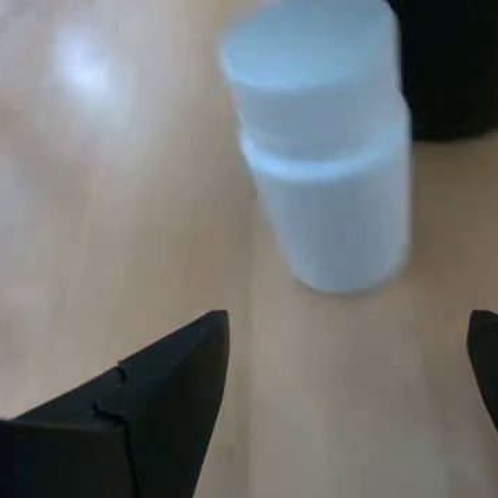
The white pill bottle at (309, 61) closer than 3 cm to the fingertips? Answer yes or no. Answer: no
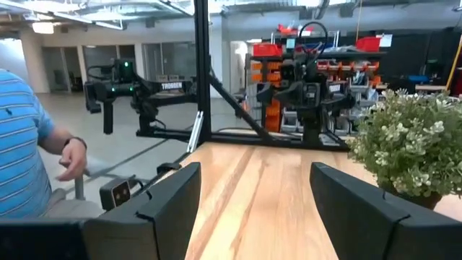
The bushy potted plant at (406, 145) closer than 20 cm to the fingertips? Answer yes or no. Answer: no
